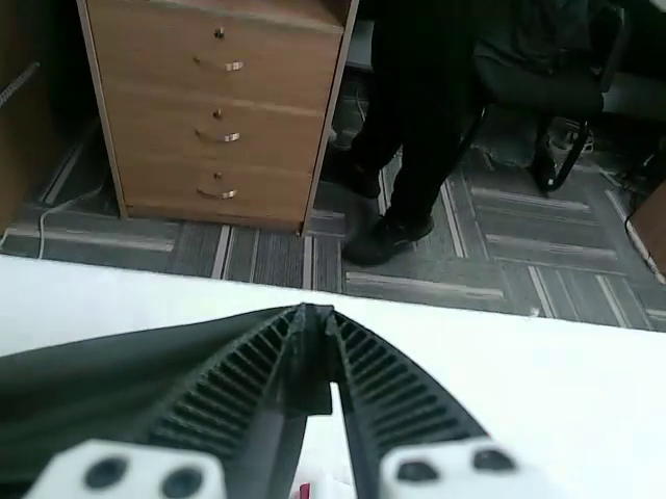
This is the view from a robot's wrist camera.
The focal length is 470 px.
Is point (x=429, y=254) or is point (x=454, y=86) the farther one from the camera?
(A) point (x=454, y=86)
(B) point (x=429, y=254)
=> B
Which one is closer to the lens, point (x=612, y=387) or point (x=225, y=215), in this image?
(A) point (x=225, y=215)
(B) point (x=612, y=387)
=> B
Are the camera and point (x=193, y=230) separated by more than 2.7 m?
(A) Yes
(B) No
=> B
